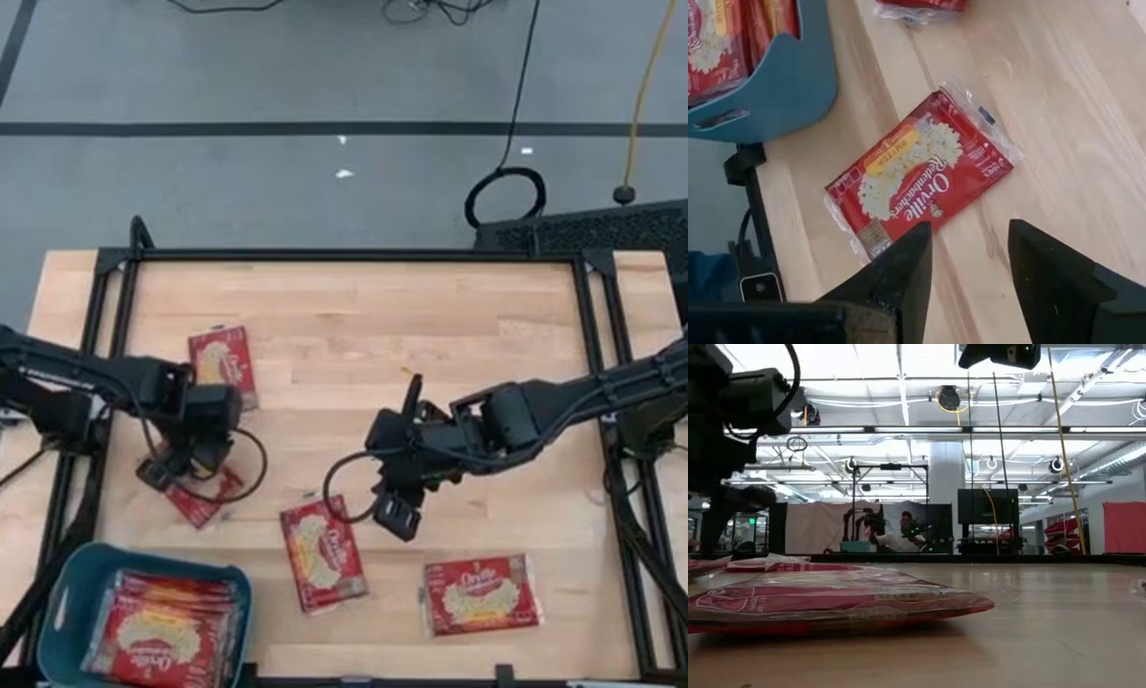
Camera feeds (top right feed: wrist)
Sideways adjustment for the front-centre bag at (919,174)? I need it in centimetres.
left: 2.8 cm
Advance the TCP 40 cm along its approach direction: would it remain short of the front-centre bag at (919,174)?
no
